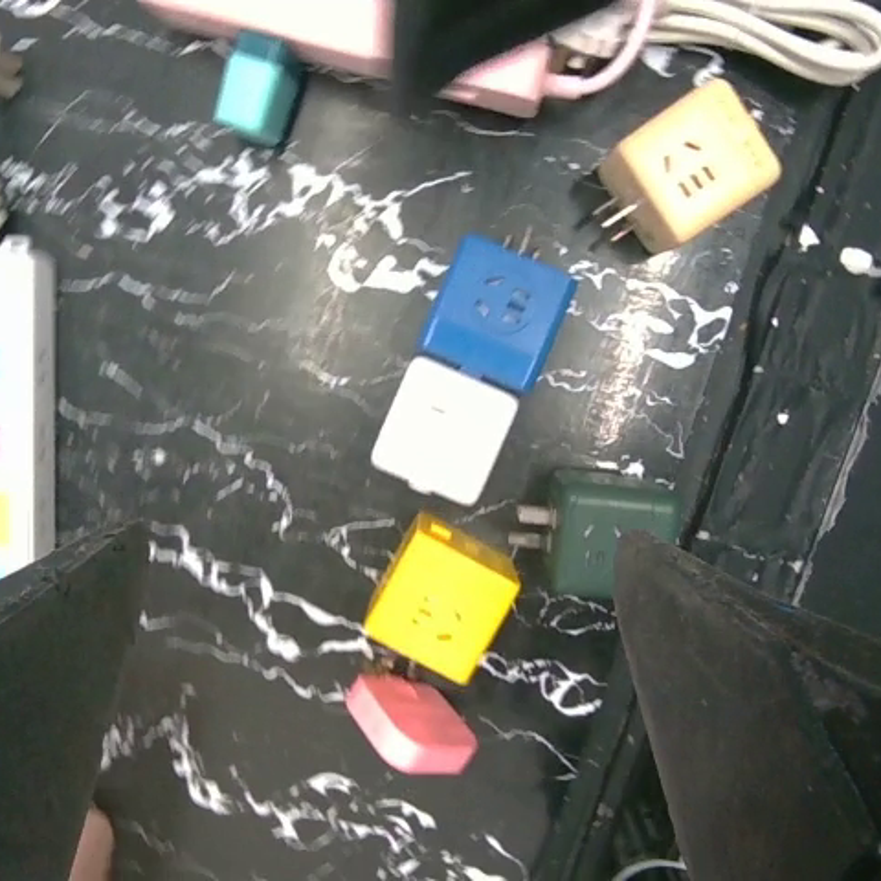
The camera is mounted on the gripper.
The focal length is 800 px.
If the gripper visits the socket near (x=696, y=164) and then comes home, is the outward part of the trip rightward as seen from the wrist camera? yes
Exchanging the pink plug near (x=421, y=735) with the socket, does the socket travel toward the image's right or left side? left
